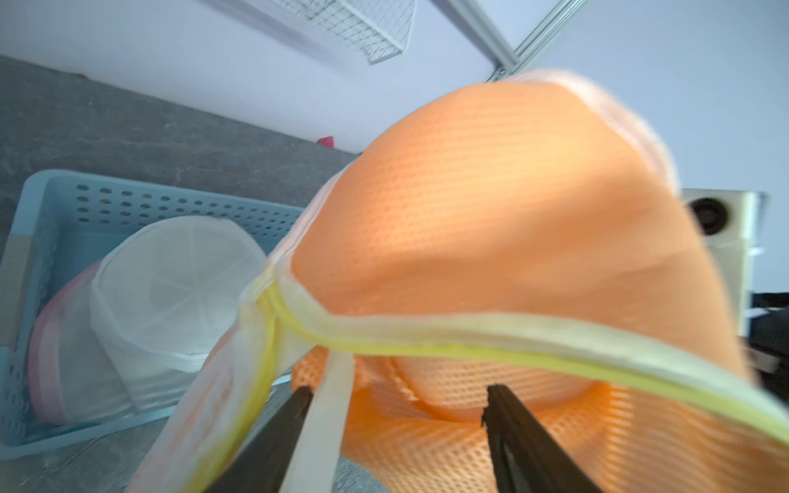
What's the distance to the blue basket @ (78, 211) from the camera position?
Options: 27.4 centimetres | 7.6 centimetres | 14.5 centimetres
27.4 centimetres
need to line the fingers up with the blue basket, which way, left or right?
Options: left | right
left
